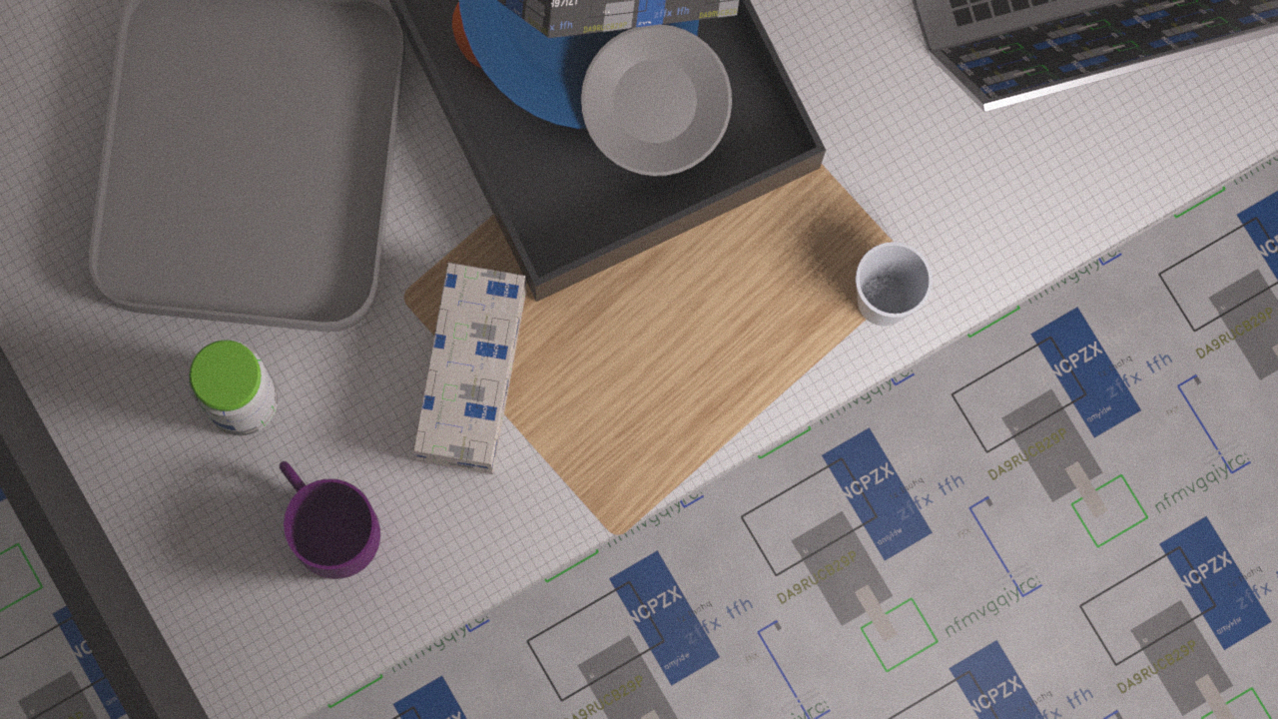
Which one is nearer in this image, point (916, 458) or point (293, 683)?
point (293, 683)

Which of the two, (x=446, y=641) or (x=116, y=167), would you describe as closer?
(x=116, y=167)

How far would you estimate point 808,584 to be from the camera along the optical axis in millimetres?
3573

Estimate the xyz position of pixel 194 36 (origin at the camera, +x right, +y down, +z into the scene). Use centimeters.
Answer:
(-42.6, -30.9, 302.2)

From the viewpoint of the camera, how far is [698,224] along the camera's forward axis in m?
2.997

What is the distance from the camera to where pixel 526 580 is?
2.944m

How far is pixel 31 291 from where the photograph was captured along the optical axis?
2980 millimetres

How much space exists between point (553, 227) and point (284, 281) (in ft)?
0.852

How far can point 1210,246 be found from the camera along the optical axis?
3.650m

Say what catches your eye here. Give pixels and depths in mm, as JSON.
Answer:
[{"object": "mug", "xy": [330, 526], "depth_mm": 2944}, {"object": "tray", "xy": [249, 160], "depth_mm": 3003}]

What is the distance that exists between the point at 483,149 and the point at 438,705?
0.796m

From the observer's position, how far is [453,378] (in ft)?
9.520

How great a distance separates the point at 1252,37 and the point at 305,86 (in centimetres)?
88.9

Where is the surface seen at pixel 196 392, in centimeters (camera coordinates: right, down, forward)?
(-39.5, 3.0, 281.7)

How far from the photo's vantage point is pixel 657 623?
356.2cm

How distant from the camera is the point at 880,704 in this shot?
3.552 metres

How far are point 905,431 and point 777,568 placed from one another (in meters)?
0.215
